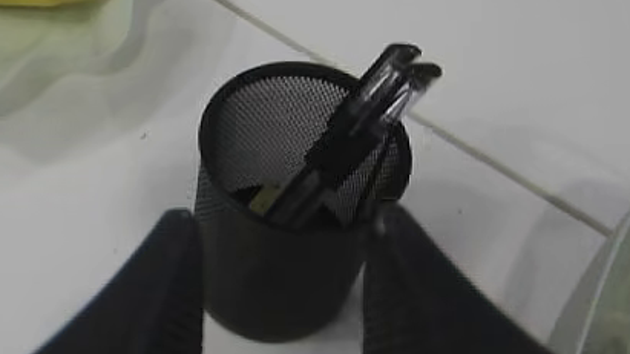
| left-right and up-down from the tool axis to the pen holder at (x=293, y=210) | 0.3 in to the right, 4.5 in down. |
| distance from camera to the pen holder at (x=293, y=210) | 12.7 in. |
